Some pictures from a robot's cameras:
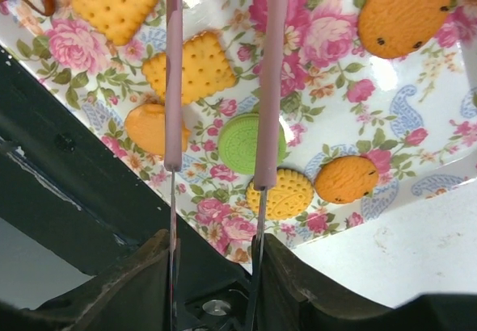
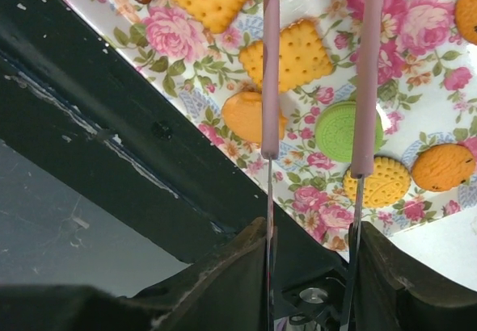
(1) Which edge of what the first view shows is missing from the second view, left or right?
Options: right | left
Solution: right
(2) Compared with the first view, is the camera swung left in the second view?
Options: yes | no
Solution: yes
